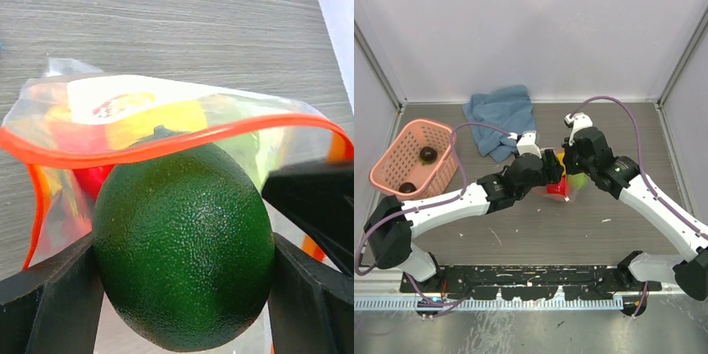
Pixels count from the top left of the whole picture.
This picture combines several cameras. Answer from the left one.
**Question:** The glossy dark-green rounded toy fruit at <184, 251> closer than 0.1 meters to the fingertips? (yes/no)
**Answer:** Yes.

